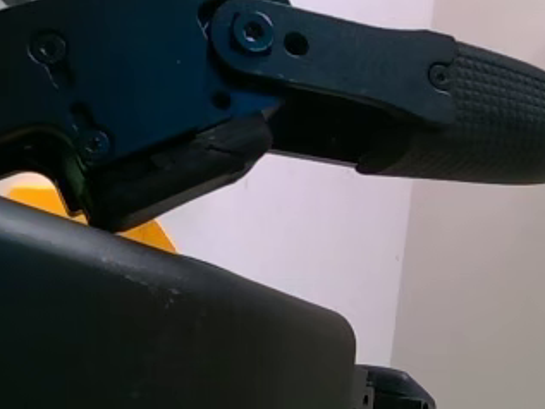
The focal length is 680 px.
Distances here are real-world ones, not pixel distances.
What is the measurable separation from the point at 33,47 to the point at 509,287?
70.4 centimetres

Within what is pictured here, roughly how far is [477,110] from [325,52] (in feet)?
0.074

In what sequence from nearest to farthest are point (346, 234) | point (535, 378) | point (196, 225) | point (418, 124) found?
point (418, 124) < point (196, 225) < point (346, 234) < point (535, 378)

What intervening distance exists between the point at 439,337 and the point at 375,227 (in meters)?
0.172

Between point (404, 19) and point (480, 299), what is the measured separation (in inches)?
12.05

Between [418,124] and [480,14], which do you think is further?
[480,14]

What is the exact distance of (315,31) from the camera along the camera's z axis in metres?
0.088

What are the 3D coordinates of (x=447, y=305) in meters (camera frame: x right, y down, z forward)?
(0.188, 0.107, 0.728)

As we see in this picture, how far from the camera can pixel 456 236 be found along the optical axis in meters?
0.738

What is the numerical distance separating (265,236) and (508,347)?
40.4 centimetres

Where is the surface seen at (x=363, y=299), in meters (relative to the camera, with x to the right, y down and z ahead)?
(0.081, 0.084, 0.603)

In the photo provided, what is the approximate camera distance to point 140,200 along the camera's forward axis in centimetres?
8.4

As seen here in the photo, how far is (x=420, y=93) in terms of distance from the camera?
0.089 metres

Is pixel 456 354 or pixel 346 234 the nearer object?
pixel 346 234

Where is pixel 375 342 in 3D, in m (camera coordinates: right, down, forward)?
(0.097, 0.129, 0.642)

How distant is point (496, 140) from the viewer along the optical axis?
9.3cm

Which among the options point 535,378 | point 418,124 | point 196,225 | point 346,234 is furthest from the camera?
point 535,378

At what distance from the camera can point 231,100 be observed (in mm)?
85

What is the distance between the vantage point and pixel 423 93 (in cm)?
8.9

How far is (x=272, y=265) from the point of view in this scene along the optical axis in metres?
0.427

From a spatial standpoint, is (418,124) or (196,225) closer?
(418,124)

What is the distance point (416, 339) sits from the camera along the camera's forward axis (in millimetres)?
727
